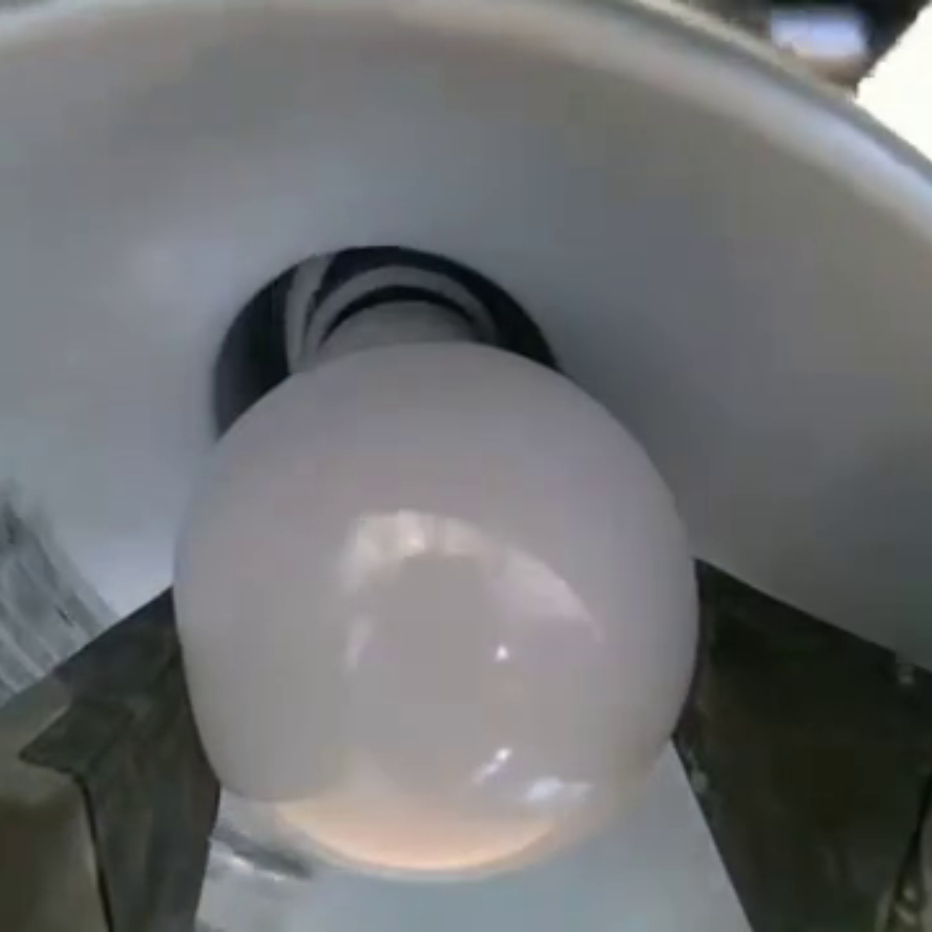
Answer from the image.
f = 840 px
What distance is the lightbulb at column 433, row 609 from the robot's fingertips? 3.6 cm.
